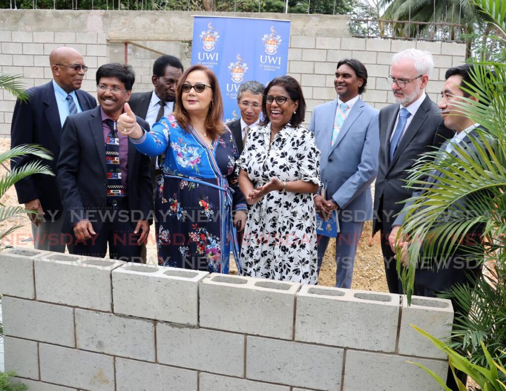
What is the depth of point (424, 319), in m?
2.262
